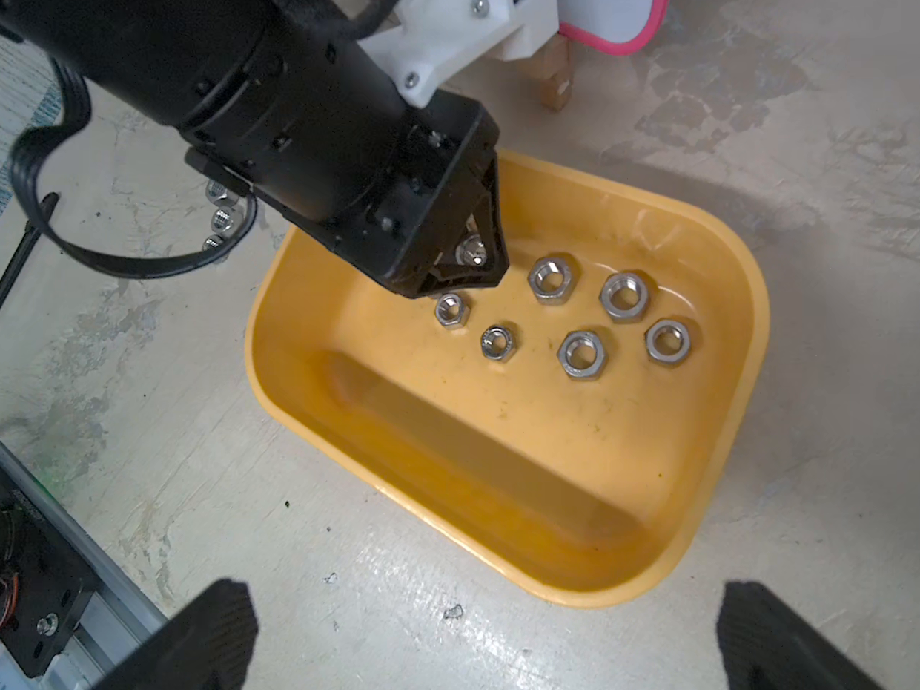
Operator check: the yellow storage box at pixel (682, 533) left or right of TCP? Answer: Pretty sure it's right.
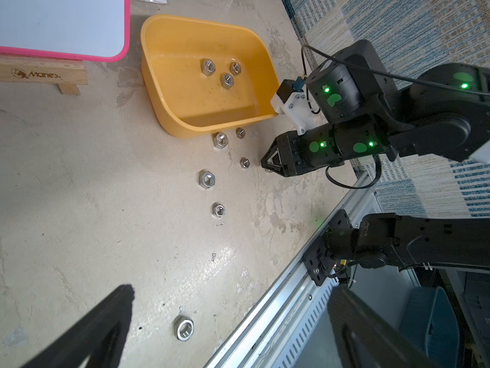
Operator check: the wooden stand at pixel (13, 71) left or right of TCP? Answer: Pretty sure it's left.
